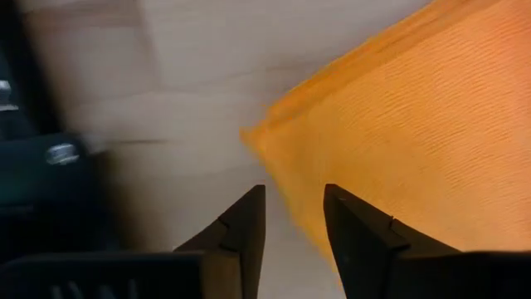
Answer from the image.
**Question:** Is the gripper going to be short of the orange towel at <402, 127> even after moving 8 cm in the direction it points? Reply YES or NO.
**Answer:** NO

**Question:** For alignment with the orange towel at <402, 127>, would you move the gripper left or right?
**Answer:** Pretty sure it's right.

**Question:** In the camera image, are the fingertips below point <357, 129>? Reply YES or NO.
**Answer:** YES.

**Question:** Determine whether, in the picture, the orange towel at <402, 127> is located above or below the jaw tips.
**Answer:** The orange towel at <402, 127> appears above the jaw tips in the picture.

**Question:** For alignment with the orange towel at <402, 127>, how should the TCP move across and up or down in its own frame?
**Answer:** You'd move 5.9 cm right and 2.0 cm up.

